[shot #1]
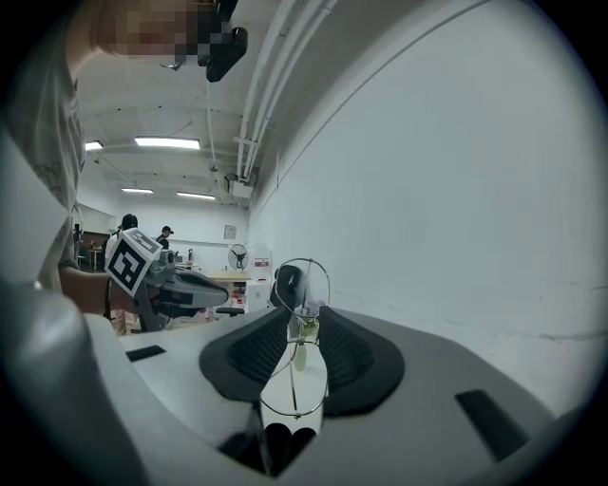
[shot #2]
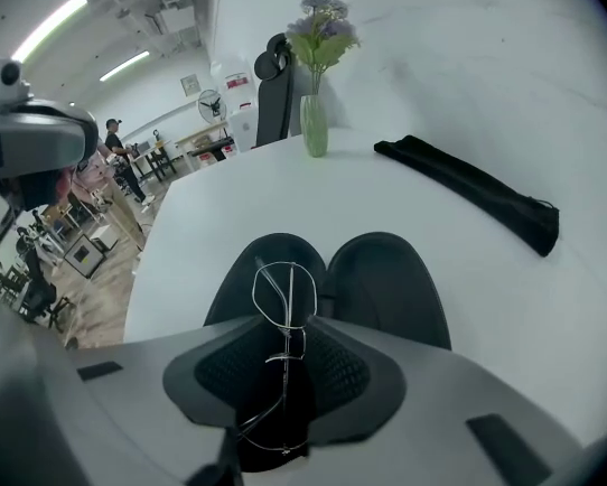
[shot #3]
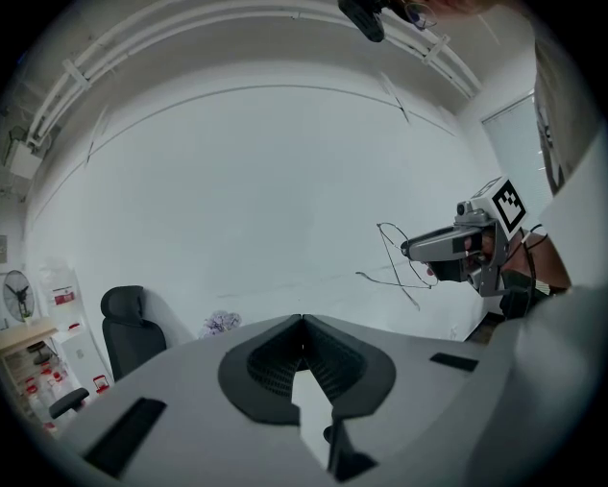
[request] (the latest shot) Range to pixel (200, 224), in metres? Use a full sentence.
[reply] The camera is separated from pixel (200, 224) by 0.50 m.
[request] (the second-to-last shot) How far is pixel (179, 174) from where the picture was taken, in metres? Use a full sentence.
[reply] Along the camera's viewing axis, pixel (179, 174) is 3.03 m out.
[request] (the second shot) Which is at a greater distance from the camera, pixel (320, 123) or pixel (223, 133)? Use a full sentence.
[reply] Comparing pixel (223, 133) and pixel (320, 123), the more distant object is pixel (223, 133).
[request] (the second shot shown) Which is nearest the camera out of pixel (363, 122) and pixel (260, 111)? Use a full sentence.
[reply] Of pixel (363, 122) and pixel (260, 111), the one in front from the camera's view is pixel (363, 122).
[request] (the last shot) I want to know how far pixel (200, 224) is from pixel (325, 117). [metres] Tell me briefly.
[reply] Straight-line distance, pixel (200, 224) to pixel (325, 117): 0.77 m.
